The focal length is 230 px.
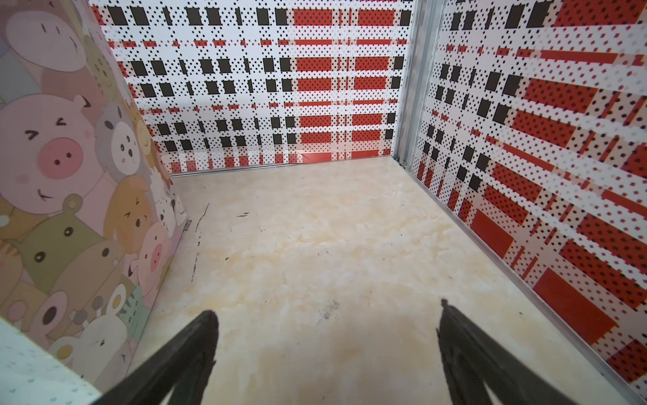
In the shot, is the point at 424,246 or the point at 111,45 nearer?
the point at 424,246

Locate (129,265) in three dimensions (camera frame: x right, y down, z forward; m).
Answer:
(-0.165, 0.052, 0.188)

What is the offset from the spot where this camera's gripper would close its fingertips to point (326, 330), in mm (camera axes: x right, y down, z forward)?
(-1, 62, 110)

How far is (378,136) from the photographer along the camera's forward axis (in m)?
0.518

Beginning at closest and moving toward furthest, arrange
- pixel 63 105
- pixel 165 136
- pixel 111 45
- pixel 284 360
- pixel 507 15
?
pixel 63 105, pixel 284 360, pixel 507 15, pixel 111 45, pixel 165 136

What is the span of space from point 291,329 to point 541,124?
34.3 cm

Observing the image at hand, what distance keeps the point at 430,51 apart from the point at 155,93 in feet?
1.668

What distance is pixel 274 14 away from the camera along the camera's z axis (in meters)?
0.380

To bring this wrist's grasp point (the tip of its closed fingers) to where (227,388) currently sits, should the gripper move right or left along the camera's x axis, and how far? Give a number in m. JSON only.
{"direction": "left", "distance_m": 0.075}

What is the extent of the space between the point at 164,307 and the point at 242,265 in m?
0.079

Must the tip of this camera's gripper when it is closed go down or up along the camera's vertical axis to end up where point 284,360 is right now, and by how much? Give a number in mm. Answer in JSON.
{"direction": "down", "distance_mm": 75}

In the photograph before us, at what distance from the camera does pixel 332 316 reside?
215 mm

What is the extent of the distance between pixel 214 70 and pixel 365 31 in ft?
0.928

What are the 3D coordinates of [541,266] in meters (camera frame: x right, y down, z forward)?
(0.262, 0.078, 0.278)

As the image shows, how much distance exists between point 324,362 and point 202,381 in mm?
118

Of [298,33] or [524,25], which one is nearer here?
[524,25]

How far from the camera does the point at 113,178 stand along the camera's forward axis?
6.92 inches

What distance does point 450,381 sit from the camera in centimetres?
8.0

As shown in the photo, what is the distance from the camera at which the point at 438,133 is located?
0.432 meters

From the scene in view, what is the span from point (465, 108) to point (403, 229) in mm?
218

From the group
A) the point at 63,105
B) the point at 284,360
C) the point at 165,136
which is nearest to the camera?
the point at 63,105

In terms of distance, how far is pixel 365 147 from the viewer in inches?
20.69

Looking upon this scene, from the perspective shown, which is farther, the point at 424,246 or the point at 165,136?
the point at 165,136

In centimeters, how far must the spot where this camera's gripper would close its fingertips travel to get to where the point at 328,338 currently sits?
12.4

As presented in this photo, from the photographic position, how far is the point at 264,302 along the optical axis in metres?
0.226

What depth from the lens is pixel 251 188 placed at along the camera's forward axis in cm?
39.6

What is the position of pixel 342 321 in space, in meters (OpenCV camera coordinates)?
(0.013, 0.108, 0.212)
